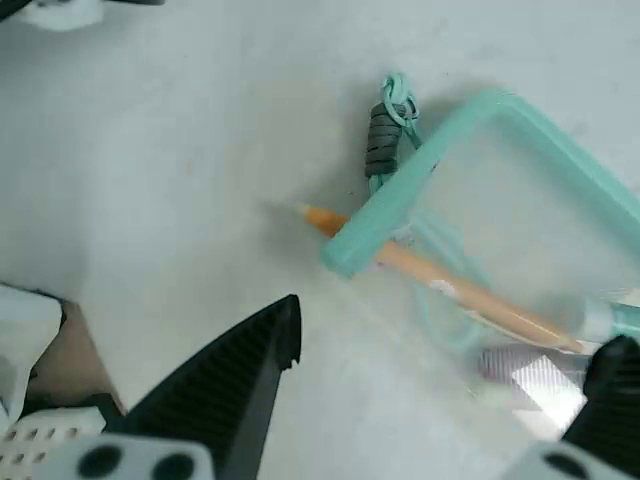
Which is closest to the camera between the spot at pixel (41, 245) and the spot at pixel (161, 458)? the spot at pixel (161, 458)
How far is the pouch at pixel (400, 200) from the pencil at pixel (440, 280), in centimetres? 4.5 cm
I'd like the distance from the camera to the pouch at pixel (400, 200). Report lengths in centimetres. 21.6 cm
